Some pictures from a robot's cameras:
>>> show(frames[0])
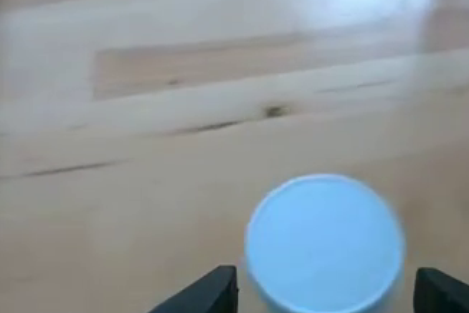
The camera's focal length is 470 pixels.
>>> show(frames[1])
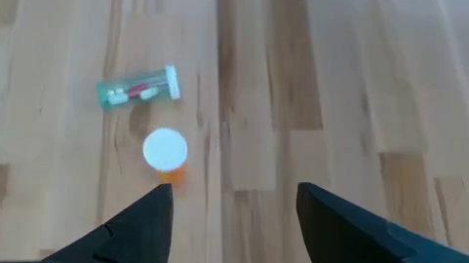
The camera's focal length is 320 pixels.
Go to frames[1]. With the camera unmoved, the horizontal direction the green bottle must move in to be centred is right.
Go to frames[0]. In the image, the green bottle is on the right.
